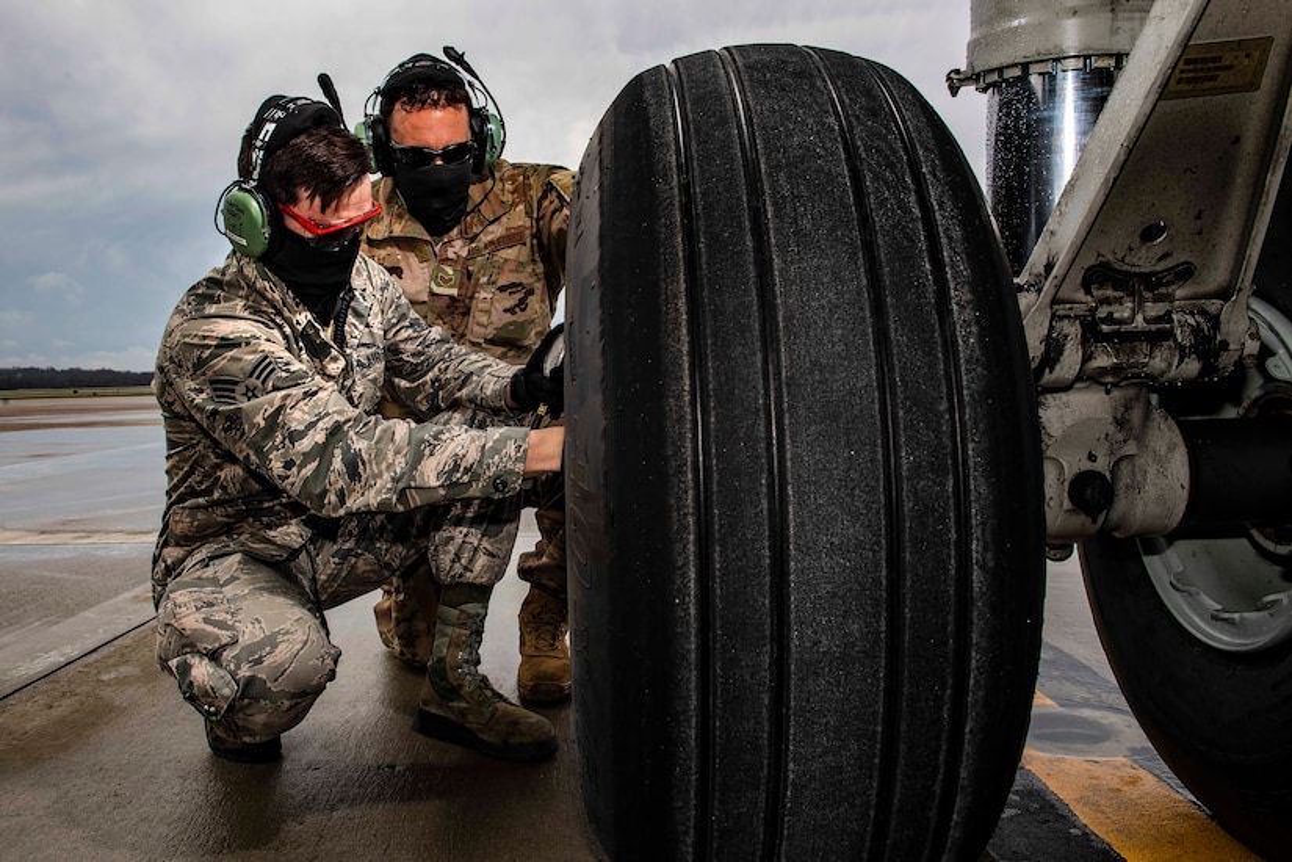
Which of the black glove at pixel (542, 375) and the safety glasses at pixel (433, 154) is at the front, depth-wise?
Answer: The black glove.
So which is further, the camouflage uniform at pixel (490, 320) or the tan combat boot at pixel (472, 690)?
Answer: The camouflage uniform.
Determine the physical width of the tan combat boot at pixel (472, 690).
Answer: 0.4 ft.
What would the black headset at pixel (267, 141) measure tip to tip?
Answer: 0.7 ft.
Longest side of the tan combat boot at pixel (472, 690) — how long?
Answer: 0.9 ft.
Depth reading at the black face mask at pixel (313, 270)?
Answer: 7.8 ft.
